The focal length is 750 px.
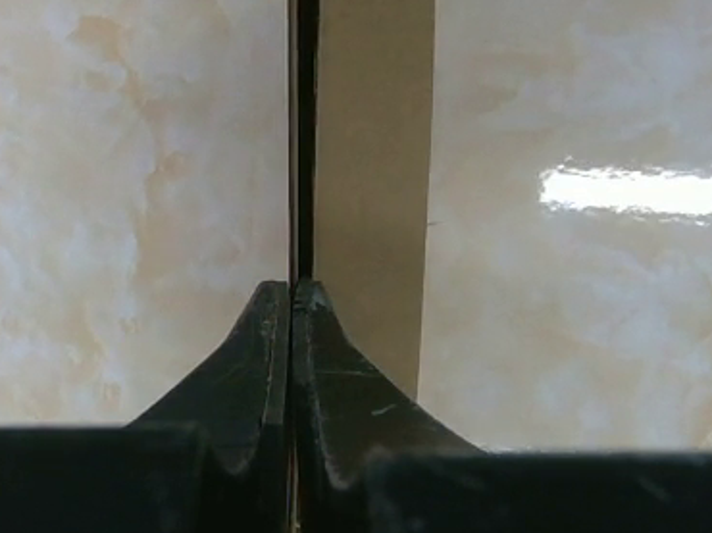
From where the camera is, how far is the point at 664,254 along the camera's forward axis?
240 millimetres

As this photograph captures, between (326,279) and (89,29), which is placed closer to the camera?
(326,279)

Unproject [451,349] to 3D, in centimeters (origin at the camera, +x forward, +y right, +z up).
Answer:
(25.9, 3.1, -2.7)

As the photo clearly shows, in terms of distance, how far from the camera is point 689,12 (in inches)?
8.74

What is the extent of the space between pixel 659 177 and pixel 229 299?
0.481 feet

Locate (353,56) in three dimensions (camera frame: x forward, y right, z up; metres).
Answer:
(0.150, -0.001, 0.043)

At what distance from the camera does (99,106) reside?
26.2 centimetres

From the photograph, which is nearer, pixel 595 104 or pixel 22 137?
pixel 595 104

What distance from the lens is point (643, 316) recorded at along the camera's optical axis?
245 millimetres

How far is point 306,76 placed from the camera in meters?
0.155

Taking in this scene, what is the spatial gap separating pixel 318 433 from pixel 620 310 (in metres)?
0.189

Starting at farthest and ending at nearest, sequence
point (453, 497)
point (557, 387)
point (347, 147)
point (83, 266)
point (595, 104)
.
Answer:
1. point (83, 266)
2. point (557, 387)
3. point (595, 104)
4. point (347, 147)
5. point (453, 497)

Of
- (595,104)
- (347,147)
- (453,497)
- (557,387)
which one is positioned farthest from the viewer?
(557,387)

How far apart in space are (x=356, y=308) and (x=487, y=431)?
11.9 centimetres

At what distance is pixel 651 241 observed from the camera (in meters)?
0.239

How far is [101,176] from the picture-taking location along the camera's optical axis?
26.8cm

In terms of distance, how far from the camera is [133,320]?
0.915ft

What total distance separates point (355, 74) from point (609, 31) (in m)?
0.112

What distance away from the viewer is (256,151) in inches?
10.06

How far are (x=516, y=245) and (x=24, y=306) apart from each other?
0.614 ft

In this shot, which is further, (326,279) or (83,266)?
(83,266)

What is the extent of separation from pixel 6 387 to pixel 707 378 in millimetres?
255

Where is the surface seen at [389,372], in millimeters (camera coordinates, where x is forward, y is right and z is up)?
(166, 7, -23)
